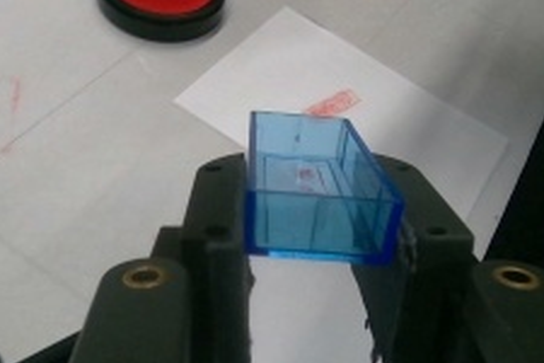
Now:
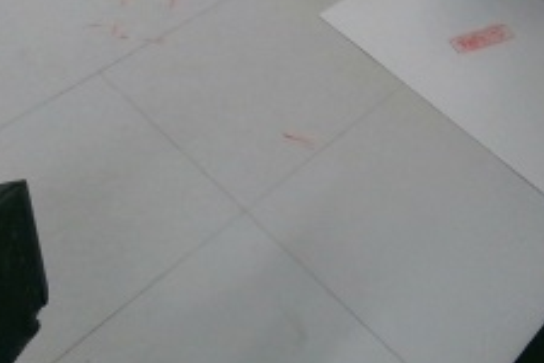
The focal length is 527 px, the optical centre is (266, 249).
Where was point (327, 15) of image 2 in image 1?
[181, 100]
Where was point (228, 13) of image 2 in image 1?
[78, 110]
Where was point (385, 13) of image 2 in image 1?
[238, 91]
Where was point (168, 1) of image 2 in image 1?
[10, 104]
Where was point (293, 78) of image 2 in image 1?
[156, 173]
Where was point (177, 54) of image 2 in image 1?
[28, 163]
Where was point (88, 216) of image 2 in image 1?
out of view
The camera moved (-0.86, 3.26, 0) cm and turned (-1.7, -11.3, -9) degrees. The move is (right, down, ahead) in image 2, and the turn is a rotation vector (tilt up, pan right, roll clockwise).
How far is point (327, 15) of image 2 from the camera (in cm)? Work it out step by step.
Same point in image 1: (181, 100)
Lens distortion: small
Without the rotation = (181, 100) rotated by (1.7, 11.3, 9) degrees = (311, 81)
Parallax in y = 81 − 15 = 66 px
Pixels from centre = 81 − 249 = -168 px
Depth = (focal length × move down − pixels from centre × move ahead) ÷ parallax = (527 × 3.26 − (-168) × 0) ÷ 66 = (1718.02 − 0) ÷ 66 = 1718.02 ÷ 66 = 26.0 cm
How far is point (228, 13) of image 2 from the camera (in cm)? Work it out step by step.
Same point in image 1: (78, 110)
Lens distortion: small
Without the rotation = (78, 110) rotated by (1.7, 11.3, 9) degrees = (211, 81)
Parallax in y = 81 − 13 = 68 px
Pixels from centre = 81 − 249 = -168 px
Depth = (focal length × move down − pixels from centre × move ahead) ÷ parallax = (527 × 3.26 − (-168) × 0) ÷ 68 = (1718.02 − 0) ÷ 68 = 1718.02 ÷ 68 = 25.3 cm
